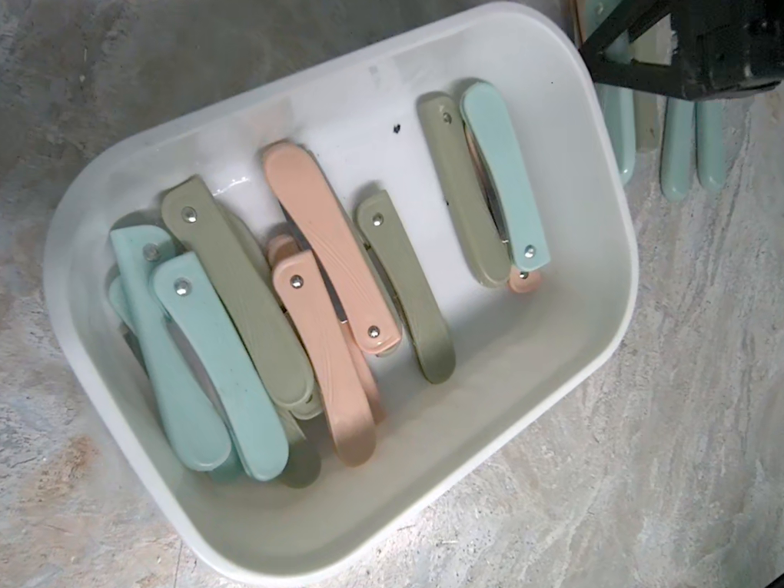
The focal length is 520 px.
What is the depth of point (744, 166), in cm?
41.1
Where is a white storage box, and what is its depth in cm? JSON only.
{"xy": [268, 533], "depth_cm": 21.7}
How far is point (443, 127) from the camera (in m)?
0.271
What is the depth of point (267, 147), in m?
0.229
